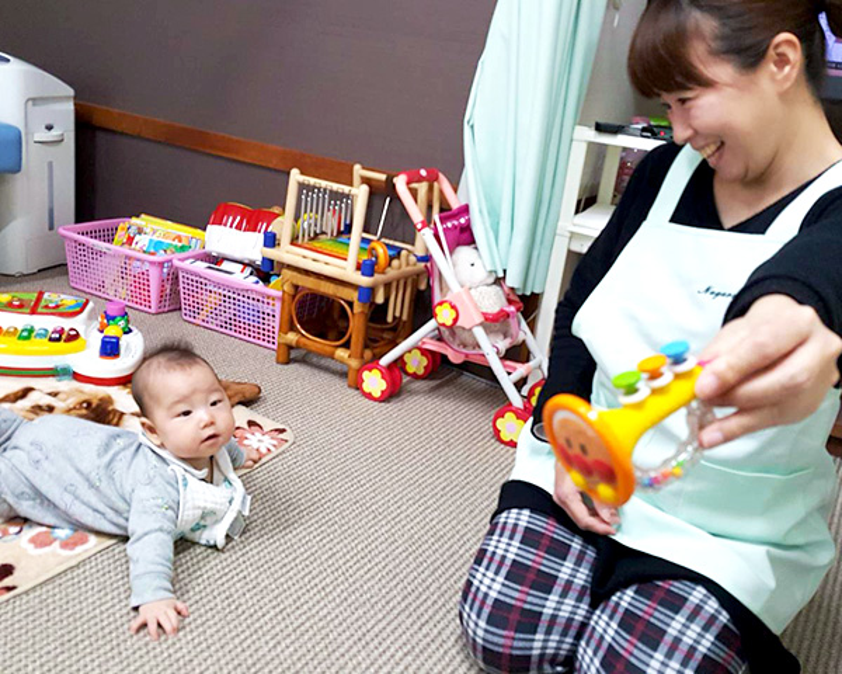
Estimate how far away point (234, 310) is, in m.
2.13
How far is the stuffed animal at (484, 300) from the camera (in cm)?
174.6
